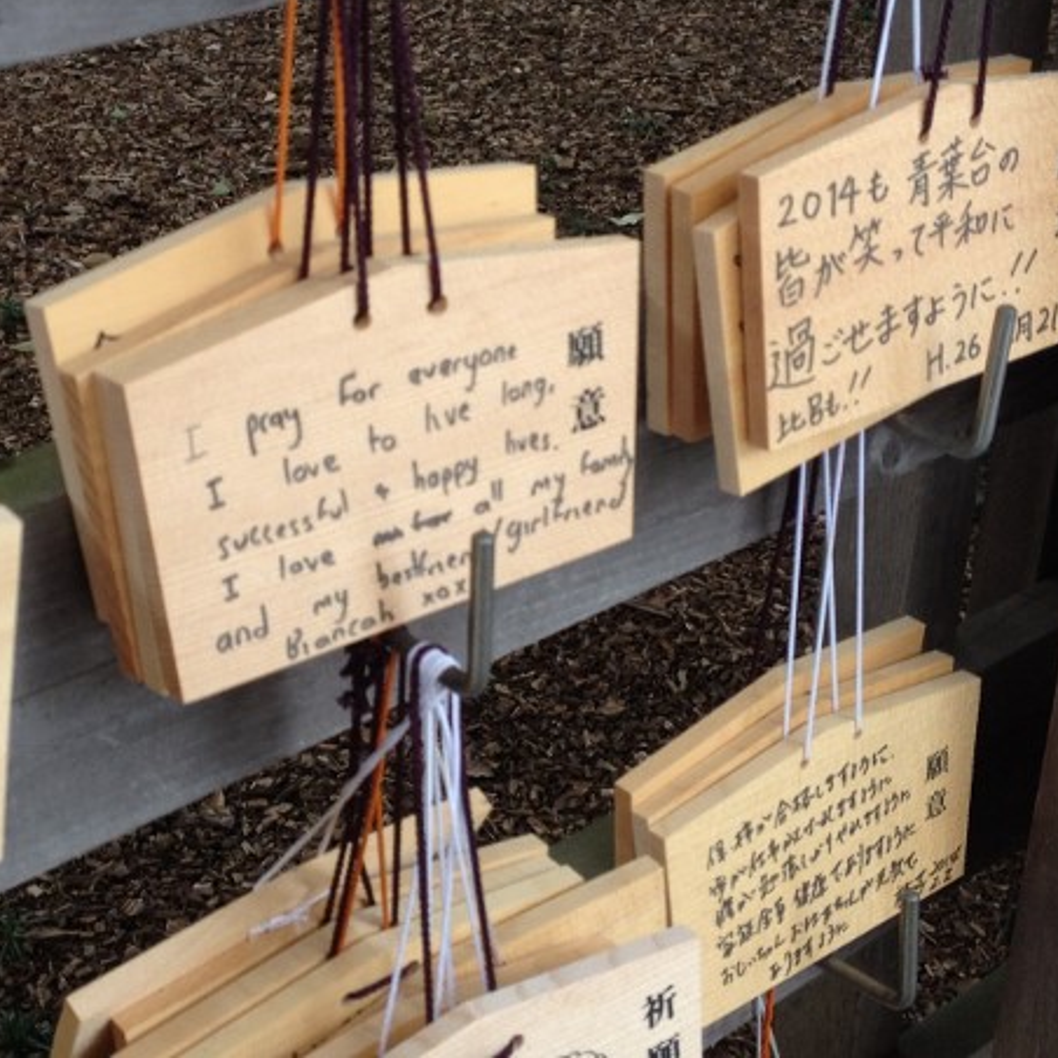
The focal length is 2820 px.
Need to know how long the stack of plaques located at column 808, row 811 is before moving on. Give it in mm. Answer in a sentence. I'd put the stack of plaques located at column 808, row 811 at 136 mm.
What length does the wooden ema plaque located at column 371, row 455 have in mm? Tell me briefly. around 153 mm
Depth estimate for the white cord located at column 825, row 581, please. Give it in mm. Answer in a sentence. It's about 1015 mm away.
